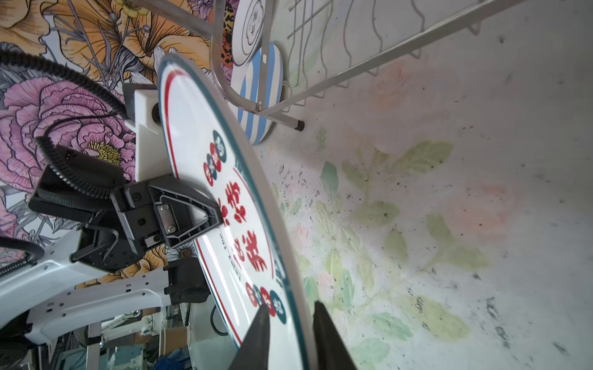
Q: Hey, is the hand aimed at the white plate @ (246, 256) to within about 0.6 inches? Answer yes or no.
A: No.
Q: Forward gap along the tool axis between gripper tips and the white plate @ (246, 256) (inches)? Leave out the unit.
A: 1.6
